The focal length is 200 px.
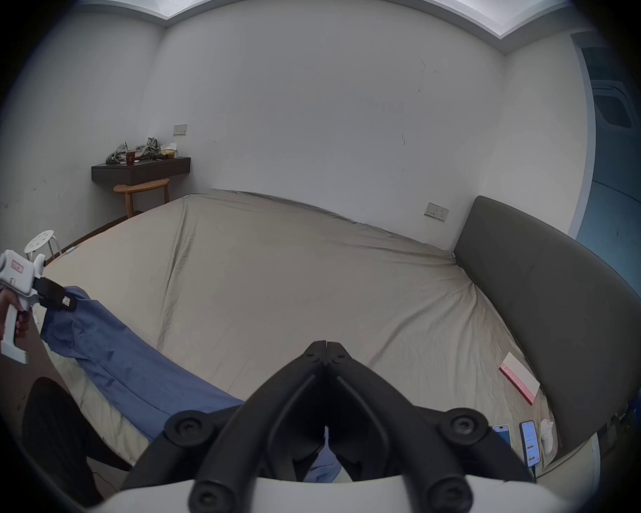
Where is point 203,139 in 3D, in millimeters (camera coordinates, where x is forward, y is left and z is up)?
(1286, 968, 969)

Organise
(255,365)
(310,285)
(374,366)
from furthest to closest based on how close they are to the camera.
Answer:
(310,285) → (374,366) → (255,365)

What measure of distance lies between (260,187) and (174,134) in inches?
42.04

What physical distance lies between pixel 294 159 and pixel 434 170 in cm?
98.1

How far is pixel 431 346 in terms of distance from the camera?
0.493 metres

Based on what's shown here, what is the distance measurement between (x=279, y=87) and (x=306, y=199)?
0.867 metres

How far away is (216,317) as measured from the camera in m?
0.438

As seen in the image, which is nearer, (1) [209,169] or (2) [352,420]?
(2) [352,420]

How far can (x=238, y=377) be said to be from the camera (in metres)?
0.325

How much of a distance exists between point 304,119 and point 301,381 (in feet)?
4.801

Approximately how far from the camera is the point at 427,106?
965 millimetres

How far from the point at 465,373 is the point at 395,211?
3.744ft

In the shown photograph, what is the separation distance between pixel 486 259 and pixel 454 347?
2.439ft

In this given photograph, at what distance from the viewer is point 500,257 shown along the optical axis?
2.594 ft

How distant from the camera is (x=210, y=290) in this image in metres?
0.512

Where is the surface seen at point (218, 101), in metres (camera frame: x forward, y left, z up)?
(1.131, 0.805, 1.223)

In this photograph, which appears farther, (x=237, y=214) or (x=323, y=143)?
(x=323, y=143)

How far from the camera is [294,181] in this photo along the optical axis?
1.361 metres

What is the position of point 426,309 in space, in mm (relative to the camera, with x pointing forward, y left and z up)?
(651, -391, -195)

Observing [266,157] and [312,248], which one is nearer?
[312,248]

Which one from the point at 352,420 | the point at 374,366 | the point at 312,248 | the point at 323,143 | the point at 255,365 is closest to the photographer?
the point at 352,420

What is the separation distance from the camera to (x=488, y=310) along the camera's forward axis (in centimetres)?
72.6

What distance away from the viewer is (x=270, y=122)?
118.6cm
